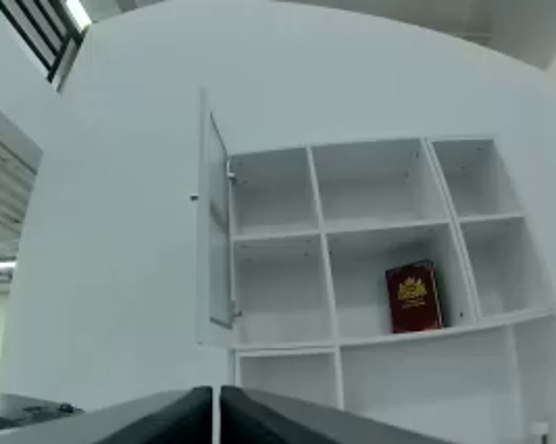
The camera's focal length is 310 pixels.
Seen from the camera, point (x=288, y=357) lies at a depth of 102 cm.
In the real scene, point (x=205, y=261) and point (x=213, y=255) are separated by 7 cm, point to point.
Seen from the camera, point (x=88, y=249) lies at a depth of 124 cm.
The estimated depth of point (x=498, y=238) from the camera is 106 cm.
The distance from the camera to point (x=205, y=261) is 61 cm.
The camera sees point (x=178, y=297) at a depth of 114 cm.
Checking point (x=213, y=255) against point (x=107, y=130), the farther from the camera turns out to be point (x=107, y=130).
